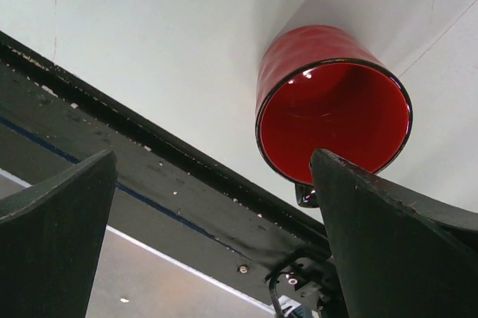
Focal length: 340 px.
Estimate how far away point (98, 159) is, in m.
0.130
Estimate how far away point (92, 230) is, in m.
0.121
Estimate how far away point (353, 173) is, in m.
0.110
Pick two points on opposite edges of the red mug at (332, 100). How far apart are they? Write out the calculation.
True size ≈ 8.0 cm
Edge pixels: (256, 115), (404, 87)
Size in pixels = √((404 - 256)² + (115 - 87)²) = 151 px
